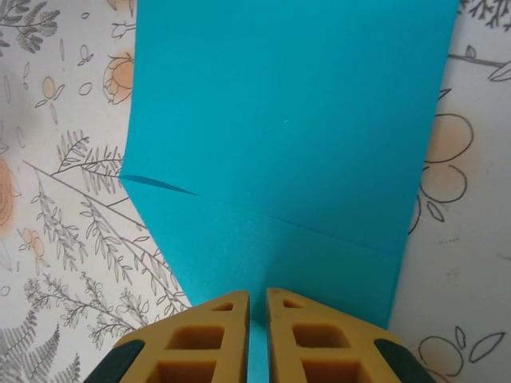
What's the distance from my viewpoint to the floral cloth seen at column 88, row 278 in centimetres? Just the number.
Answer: 13.9
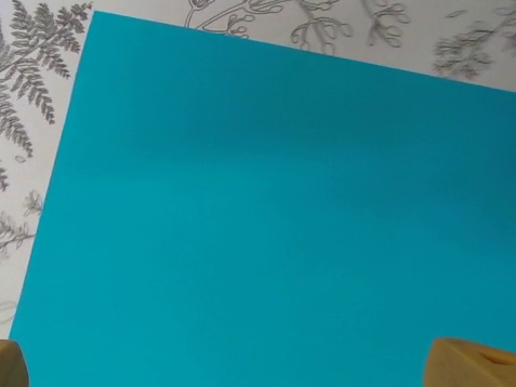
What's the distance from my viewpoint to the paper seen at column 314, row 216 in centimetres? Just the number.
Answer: 16.0
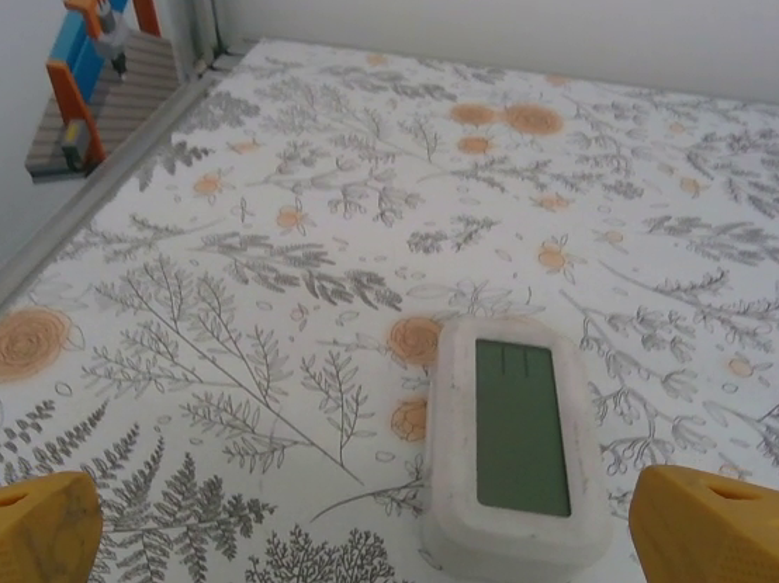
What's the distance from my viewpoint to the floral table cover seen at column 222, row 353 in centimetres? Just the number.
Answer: 24.1
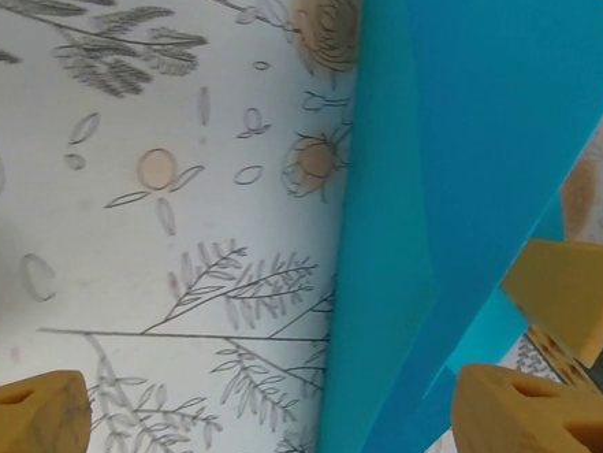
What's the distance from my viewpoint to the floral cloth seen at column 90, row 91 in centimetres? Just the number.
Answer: 11.0
